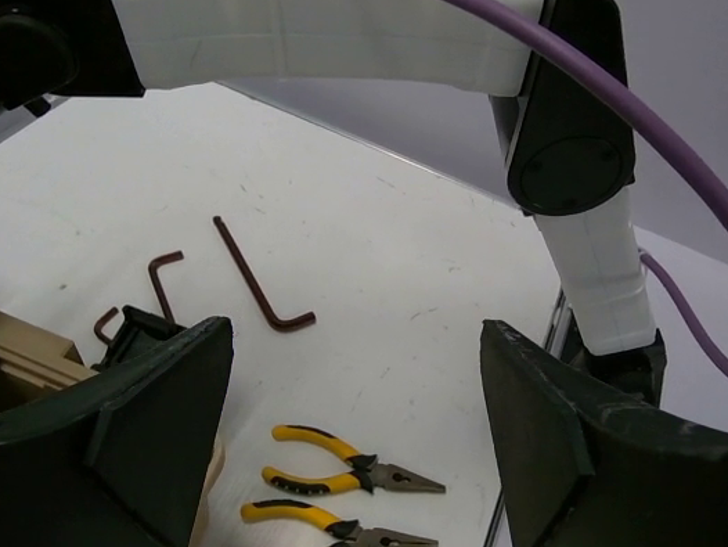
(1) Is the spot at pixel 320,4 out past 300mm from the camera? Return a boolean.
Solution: false
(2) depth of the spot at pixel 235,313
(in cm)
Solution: 57.4cm
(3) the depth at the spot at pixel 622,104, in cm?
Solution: 21.0cm
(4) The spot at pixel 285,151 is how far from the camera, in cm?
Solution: 74.1cm
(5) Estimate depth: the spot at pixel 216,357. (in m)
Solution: 0.138m
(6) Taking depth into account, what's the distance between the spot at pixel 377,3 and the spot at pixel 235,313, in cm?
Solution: 40.5cm
